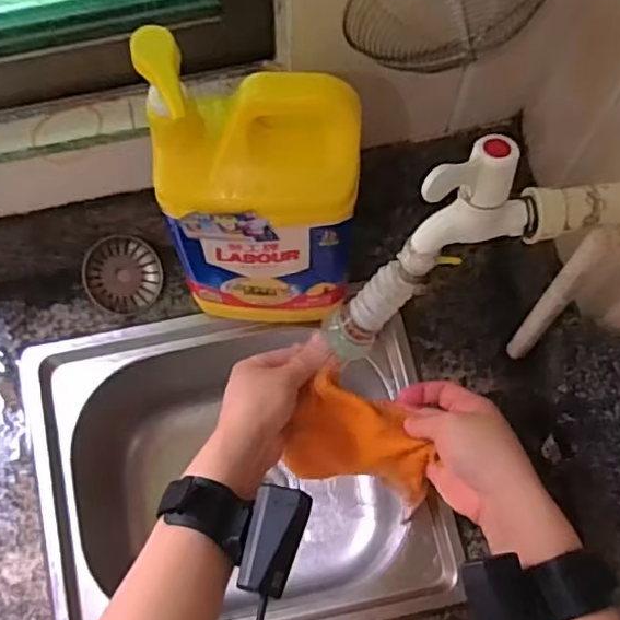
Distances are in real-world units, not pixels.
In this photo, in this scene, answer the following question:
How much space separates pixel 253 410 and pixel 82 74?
0.462 meters

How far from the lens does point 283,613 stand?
0.543 m

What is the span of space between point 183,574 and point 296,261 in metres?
0.273

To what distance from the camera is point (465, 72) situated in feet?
1.918

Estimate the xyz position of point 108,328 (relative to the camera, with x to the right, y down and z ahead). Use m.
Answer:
(-0.207, 0.027, 0.651)

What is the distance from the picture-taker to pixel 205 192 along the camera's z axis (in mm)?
478

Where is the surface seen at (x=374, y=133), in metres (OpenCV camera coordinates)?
(0.060, -0.152, 0.633)

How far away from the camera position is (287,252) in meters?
0.526

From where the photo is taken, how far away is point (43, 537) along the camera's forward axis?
1.841 ft

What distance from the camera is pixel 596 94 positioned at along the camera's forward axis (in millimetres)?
521

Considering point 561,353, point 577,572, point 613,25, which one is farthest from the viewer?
point 561,353

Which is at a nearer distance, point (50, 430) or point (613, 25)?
point (613, 25)

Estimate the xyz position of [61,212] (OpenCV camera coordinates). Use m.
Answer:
(-0.234, -0.082, 0.620)

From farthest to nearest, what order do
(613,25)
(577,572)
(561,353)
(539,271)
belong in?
(539,271), (561,353), (613,25), (577,572)

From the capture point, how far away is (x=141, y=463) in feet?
2.432

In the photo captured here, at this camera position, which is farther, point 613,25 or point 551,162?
point 551,162

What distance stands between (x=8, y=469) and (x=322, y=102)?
17.30 inches

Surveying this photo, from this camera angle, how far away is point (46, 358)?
2.088ft

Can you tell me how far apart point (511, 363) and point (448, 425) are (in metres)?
0.245

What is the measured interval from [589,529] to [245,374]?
0.363 meters

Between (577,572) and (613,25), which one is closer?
(577,572)

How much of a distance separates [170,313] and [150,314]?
0.020 meters

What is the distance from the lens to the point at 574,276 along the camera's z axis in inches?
19.10
